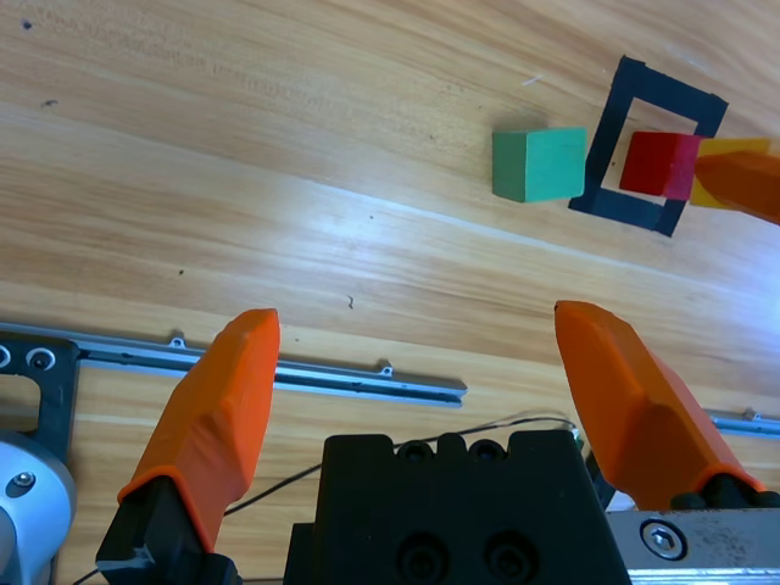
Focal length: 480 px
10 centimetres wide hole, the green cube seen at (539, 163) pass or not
Yes.
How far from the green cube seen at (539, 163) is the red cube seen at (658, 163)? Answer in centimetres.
Approx. 9.8 centimetres.
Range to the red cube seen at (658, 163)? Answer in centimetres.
Approx. 31.2 centimetres.
